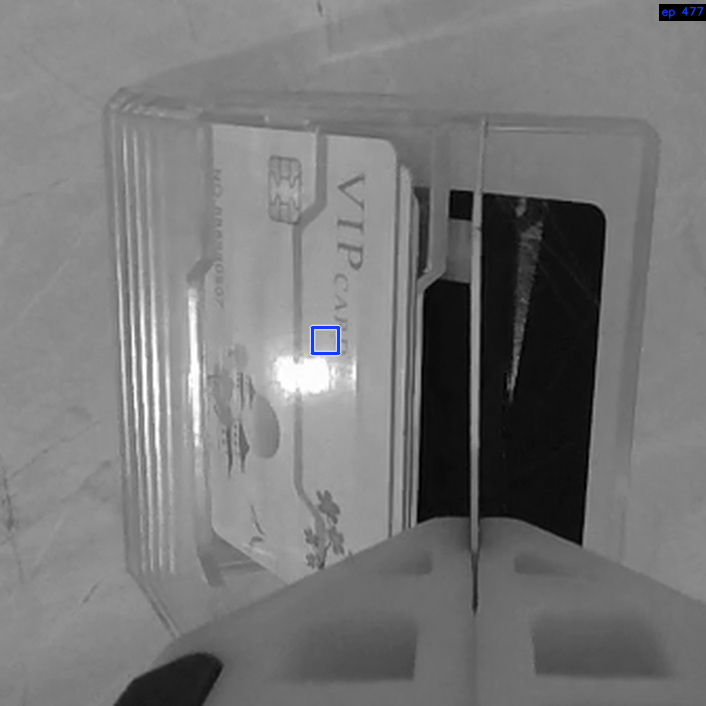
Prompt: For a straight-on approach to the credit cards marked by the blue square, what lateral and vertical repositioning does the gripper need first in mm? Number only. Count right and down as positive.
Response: (-22, -6)

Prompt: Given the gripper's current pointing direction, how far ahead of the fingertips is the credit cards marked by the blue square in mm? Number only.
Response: 40

